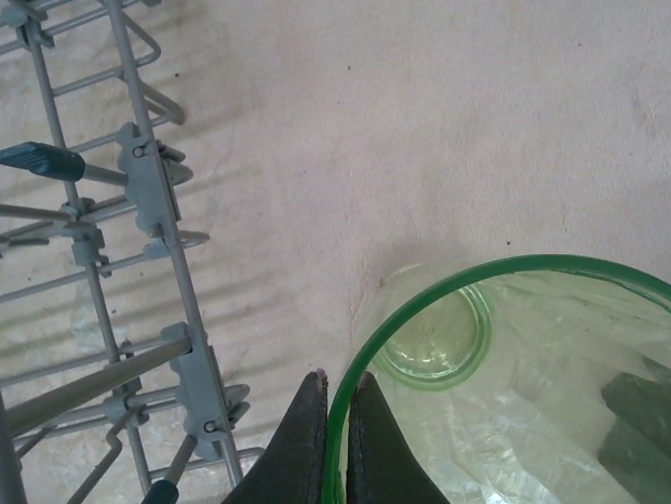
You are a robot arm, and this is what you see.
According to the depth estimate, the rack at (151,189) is 14.4 centimetres from the camera.
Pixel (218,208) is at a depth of 22.9 centimetres.
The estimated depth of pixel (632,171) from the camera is 20.8 centimetres.
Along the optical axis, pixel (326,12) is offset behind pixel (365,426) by 15.8 centimetres.
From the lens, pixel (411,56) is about 22.0 centimetres away.
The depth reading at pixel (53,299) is 23.6 centimetres.
